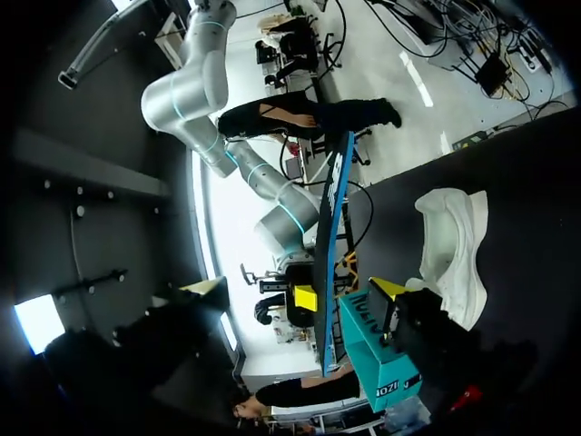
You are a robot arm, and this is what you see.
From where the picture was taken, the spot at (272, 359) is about 3.31 m away.
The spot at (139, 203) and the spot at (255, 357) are 3.97 m apart.
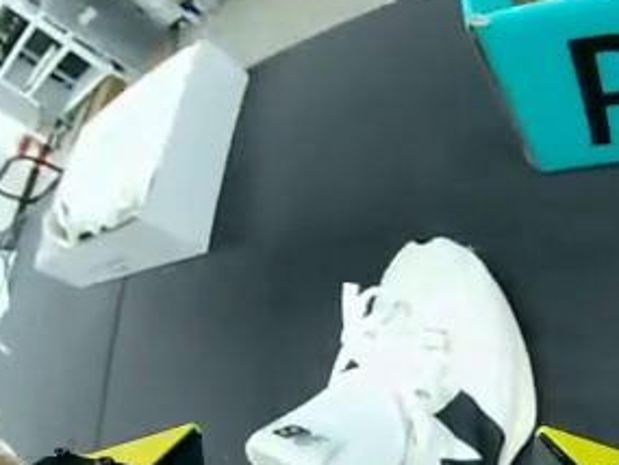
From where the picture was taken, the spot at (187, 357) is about 0.50 m away.
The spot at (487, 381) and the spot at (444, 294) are 0.06 m apart.
